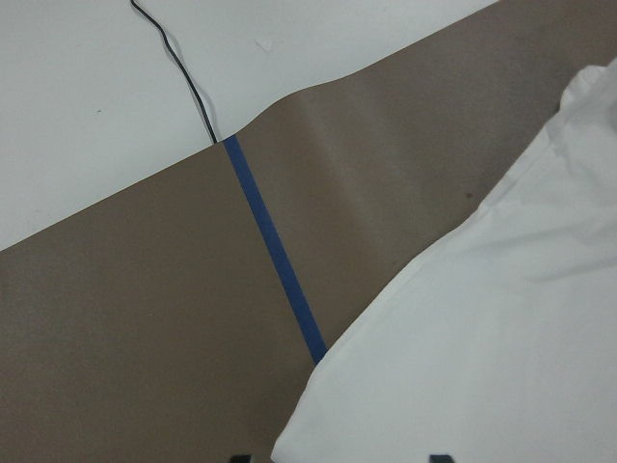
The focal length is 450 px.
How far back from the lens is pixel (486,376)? 242 mm
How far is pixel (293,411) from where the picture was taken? 247 mm
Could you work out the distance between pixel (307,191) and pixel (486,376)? 153 mm
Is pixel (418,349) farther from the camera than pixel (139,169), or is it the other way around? pixel (139,169)
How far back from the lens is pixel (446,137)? 288 mm
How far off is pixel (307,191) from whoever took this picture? 295 mm
